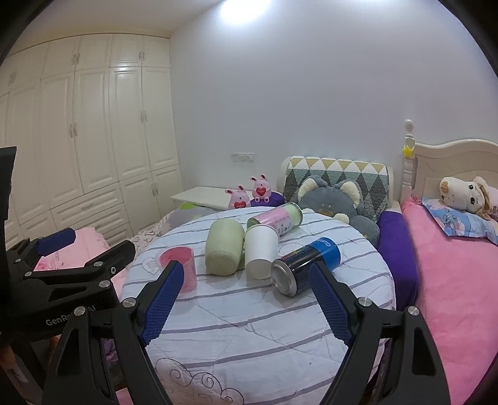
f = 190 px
### Width across the white paper cup at pixel (261, 238), please. No need to be exact. Say it as you would aloud.
six centimetres

### Would you say the pink cup at pixel (184, 255) or the white paper cup at pixel (261, 238) is farther from the camera?
the white paper cup

### Distance, the pink cup at pixel (184, 255) to the striped cloth at pixel (241, 340)? No need to be exact. Say it as you would aloud.
seventeen centimetres

### How far is the striped cloth at pixel (241, 340) from where the picture was taken? No need to be exact. Say it as you would aloud.
twenty-one centimetres

